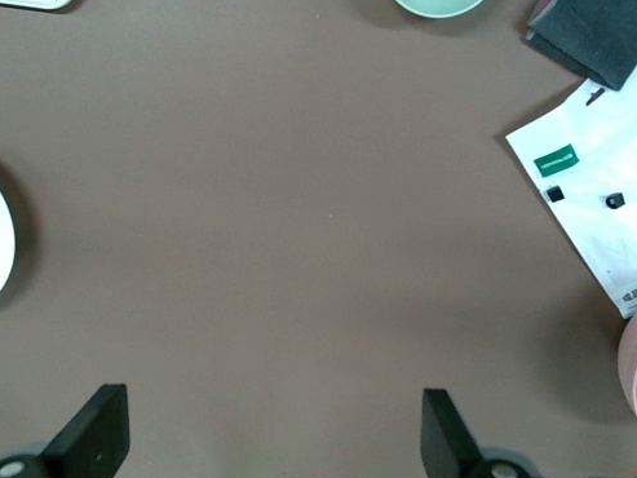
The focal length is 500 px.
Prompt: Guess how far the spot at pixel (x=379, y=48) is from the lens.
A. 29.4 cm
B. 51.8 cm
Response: B.

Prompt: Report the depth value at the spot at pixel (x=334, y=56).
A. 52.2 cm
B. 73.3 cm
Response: A.

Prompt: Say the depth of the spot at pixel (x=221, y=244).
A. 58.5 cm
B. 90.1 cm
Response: A.

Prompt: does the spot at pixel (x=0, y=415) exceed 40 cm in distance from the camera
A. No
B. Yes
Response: B.

